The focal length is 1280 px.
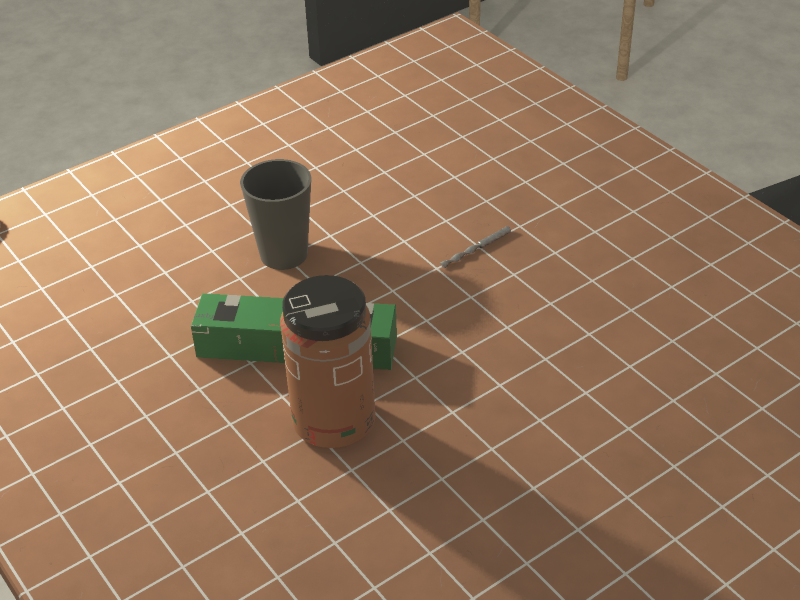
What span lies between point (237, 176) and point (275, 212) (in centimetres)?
20.2

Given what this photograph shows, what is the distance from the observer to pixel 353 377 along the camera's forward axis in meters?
1.09

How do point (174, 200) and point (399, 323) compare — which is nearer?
point (399, 323)

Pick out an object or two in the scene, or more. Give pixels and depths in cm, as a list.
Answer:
- jar (328, 360): 106.5 cm
- cup (280, 216): 127.3 cm

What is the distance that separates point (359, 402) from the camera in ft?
3.65

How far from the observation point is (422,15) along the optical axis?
3371 mm

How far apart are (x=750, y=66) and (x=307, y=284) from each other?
2.39 meters

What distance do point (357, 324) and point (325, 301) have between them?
0.113 feet

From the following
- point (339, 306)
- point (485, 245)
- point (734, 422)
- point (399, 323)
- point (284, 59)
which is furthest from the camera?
point (284, 59)

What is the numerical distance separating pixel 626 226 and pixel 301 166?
35.3 cm

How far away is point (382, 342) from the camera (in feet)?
3.91

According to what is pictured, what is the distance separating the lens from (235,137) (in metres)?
1.51

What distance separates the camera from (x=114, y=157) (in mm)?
1487

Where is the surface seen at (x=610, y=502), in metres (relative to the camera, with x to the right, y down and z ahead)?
(0.179, 0.172, 1.092)

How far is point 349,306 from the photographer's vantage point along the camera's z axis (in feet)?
3.50

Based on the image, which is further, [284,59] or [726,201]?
[284,59]

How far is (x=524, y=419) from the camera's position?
1165 mm

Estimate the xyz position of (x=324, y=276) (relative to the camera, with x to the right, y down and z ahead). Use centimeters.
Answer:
(-6.4, -2.0, 109.5)
